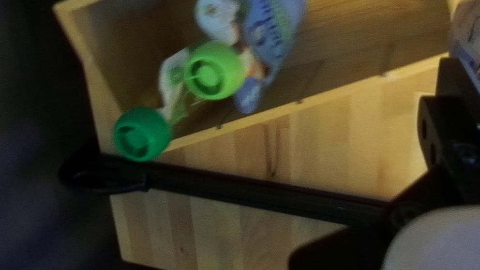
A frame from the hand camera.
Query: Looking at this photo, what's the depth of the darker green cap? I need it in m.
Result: 0.302m
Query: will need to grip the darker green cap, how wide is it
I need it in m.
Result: 0.036m
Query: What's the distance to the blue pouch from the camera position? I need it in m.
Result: 0.358m
